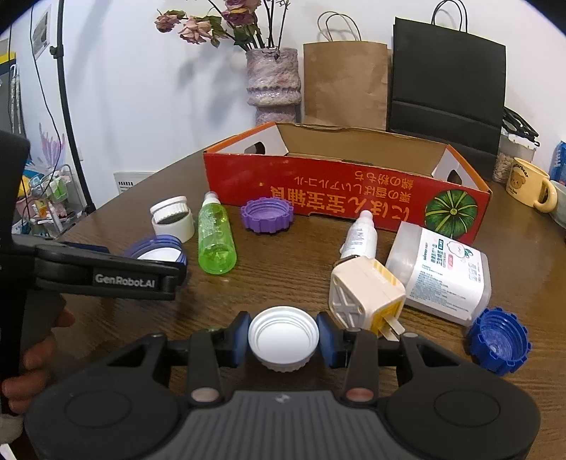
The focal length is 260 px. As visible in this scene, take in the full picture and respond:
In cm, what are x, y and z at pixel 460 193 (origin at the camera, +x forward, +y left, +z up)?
(21.0, -17.2, 6.0)

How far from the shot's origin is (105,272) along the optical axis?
109 mm

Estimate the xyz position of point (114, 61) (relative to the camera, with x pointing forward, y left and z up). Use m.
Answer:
(0.689, 0.703, 0.804)

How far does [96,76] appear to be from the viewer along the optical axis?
2.477ft

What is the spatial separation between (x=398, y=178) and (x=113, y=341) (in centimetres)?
28.6

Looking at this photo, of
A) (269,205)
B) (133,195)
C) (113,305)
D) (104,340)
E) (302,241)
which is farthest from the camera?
(133,195)

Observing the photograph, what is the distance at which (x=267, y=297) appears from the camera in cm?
20.1

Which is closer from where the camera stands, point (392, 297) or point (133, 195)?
point (392, 297)

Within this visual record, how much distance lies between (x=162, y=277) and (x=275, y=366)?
7.5 centimetres

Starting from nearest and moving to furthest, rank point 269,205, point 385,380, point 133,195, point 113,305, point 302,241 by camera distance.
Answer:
point 385,380
point 113,305
point 302,241
point 269,205
point 133,195

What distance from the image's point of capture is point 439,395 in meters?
0.050

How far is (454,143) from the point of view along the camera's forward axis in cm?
43.1

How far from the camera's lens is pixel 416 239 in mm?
181

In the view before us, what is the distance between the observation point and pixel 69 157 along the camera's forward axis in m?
1.144

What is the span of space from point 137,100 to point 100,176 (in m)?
0.577

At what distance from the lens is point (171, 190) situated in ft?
1.268

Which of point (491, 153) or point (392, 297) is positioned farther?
point (491, 153)

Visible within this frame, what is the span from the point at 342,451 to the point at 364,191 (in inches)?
9.66

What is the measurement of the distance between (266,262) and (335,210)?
0.099 m

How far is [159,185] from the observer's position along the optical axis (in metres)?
0.410

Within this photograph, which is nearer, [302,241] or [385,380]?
[385,380]

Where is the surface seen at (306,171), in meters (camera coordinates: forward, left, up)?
(0.260, -0.022, 0.086)

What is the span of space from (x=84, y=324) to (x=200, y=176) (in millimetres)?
326
